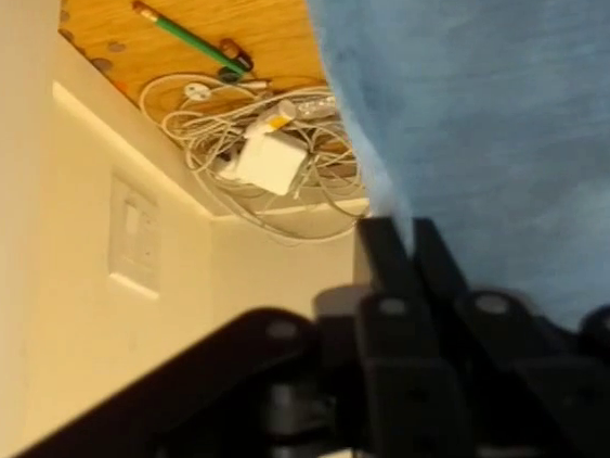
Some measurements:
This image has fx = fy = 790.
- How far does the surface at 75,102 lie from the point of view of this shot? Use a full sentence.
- The surface at 75,102 is at a depth of 79.9 centimeters.
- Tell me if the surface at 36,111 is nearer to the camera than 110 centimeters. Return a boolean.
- true
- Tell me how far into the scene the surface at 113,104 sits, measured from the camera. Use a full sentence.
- Looking through the camera, the surface at 113,104 is about 86.9 centimeters away.
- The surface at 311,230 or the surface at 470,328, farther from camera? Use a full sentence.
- In this photo, of the surface at 311,230 and the surface at 470,328, the more distant one is the surface at 311,230.
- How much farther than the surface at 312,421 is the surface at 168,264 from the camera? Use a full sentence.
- Depth-wise, the surface at 168,264 exceeds the surface at 312,421 by 84.3 centimeters.
